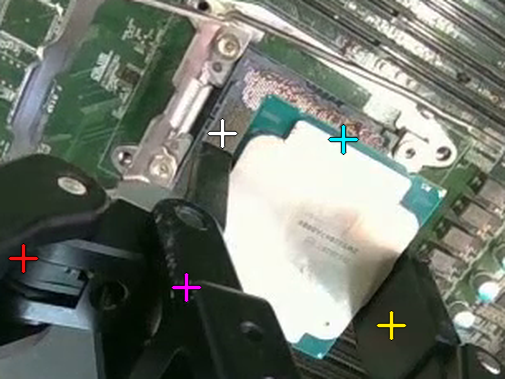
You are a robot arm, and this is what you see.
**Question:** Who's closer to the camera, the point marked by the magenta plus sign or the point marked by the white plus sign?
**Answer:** The point marked by the magenta plus sign

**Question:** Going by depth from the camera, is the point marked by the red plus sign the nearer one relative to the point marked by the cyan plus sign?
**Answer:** Yes

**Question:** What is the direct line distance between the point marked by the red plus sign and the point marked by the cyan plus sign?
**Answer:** 69 mm

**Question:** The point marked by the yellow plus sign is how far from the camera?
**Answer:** 138 mm

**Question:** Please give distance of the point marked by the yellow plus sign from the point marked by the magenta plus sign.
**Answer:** 62 mm

